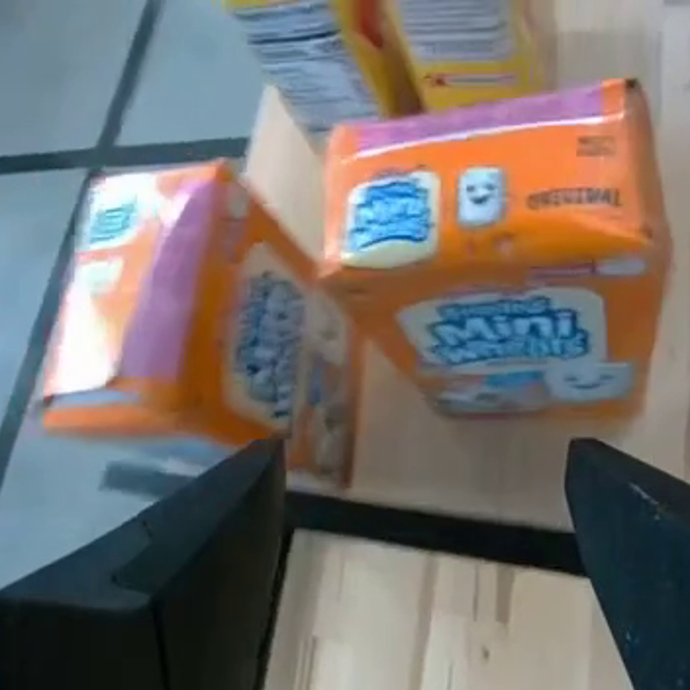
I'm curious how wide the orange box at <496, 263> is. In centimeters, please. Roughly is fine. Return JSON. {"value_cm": 7}
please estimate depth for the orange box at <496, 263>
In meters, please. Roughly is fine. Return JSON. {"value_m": 0.13}
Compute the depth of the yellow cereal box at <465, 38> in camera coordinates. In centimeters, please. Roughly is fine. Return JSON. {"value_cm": 21}
